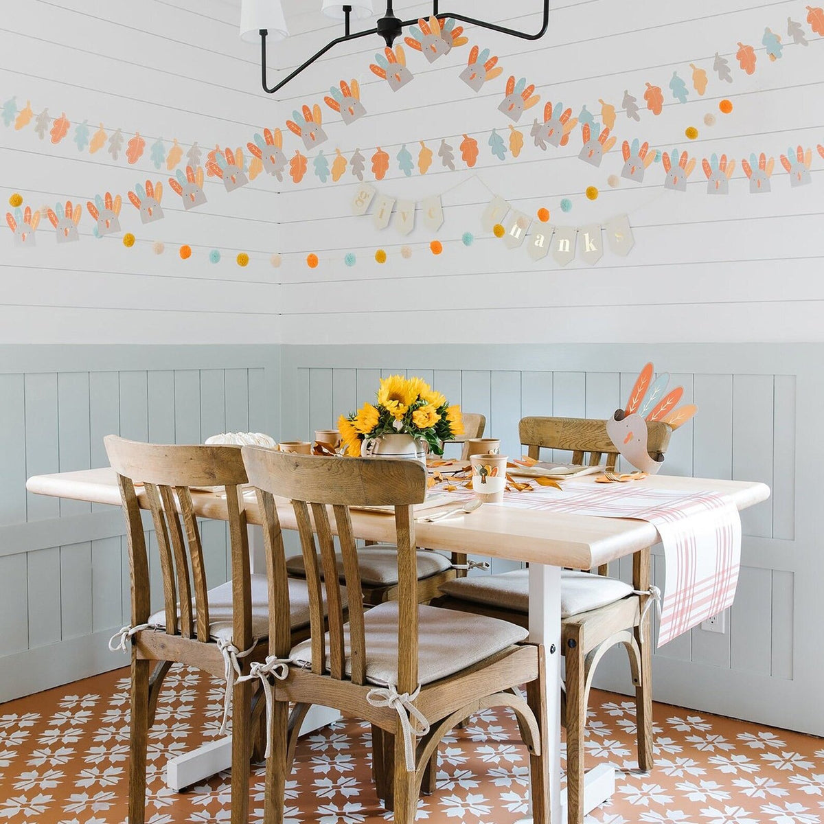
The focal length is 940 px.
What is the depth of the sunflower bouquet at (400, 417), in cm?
215.2
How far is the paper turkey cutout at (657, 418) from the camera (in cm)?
243.9
